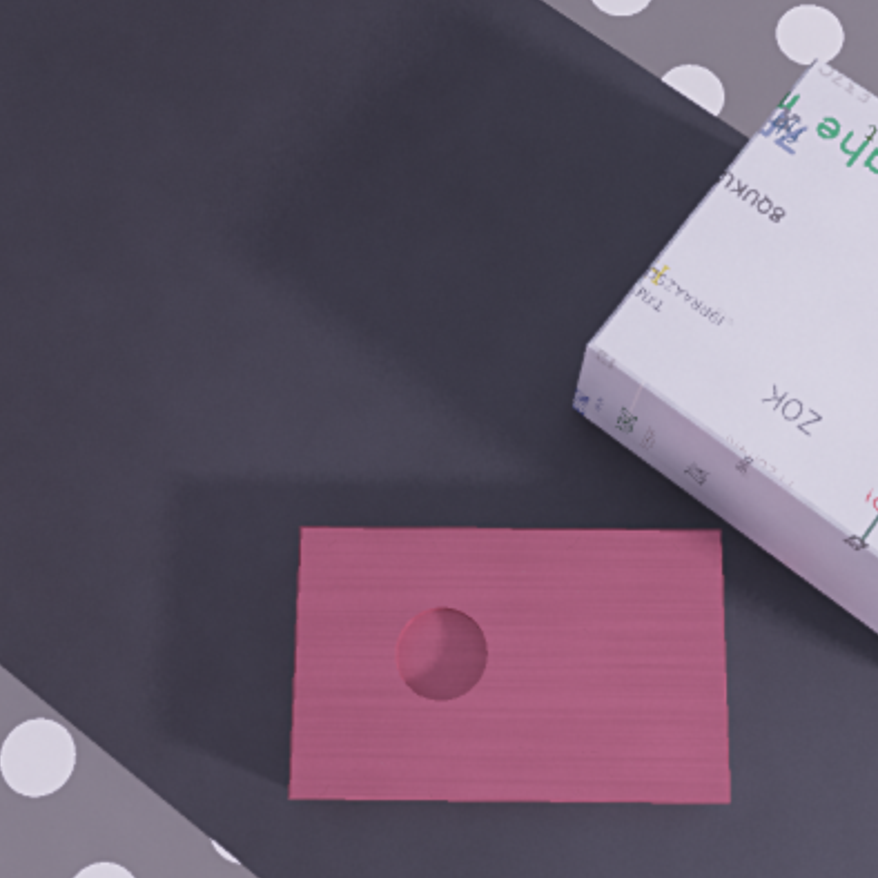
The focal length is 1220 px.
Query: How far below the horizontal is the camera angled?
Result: 76 deg
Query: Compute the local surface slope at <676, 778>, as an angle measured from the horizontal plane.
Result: 0 deg
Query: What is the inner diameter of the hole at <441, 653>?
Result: 0.7 inches
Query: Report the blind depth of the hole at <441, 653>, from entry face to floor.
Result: 0.2 inches
